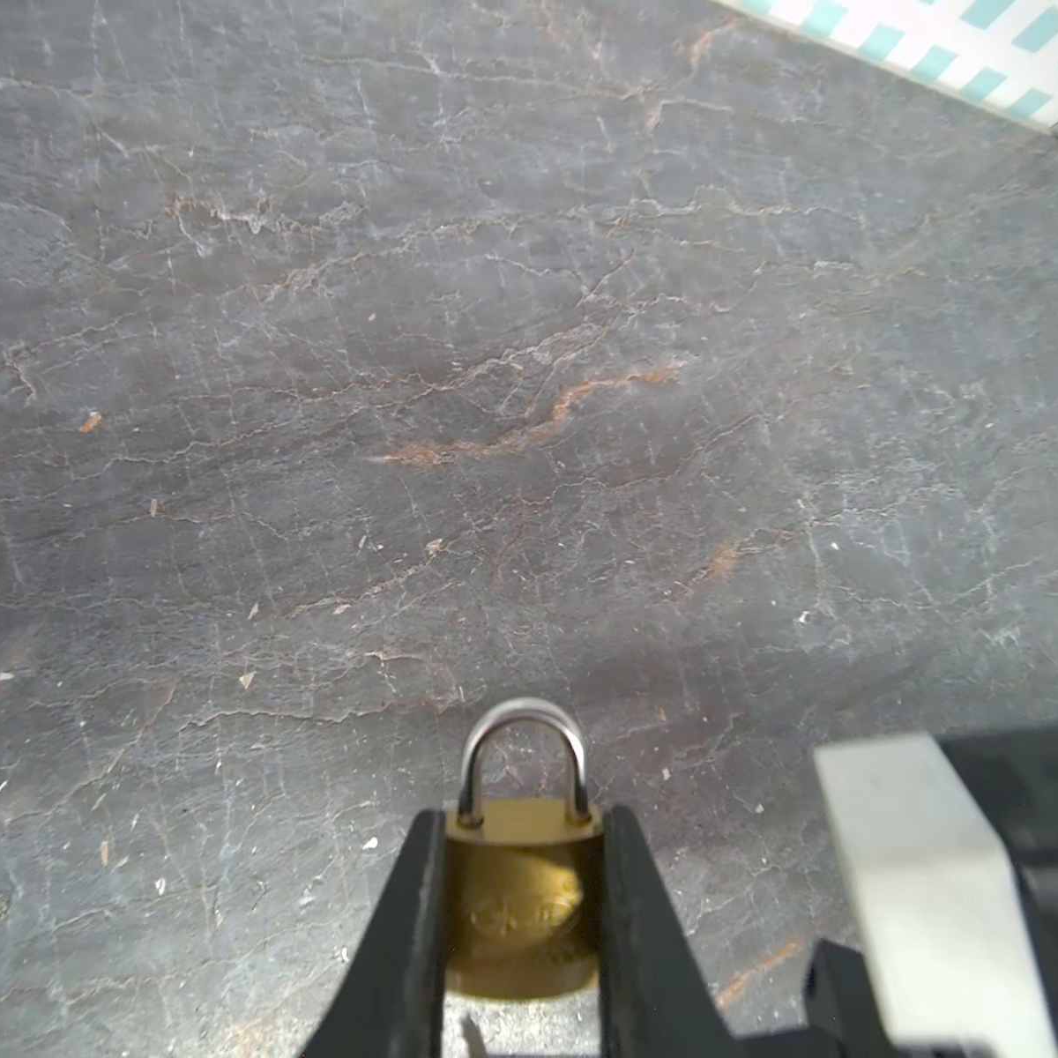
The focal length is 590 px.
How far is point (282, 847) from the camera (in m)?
0.219
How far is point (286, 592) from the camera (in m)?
0.239
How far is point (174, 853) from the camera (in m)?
0.208
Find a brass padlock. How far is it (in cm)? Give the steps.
Pixel: (524, 846)
Opposite edges: (446, 848), (601, 849)
Size in pixels = √((601 - 446)² + (849 - 848)²) = 155 px
Physical size ≈ 2.2 cm
Distance = focal length · physical size / size in pixels = 590 · 2.2 / 155 = 8.4 cm
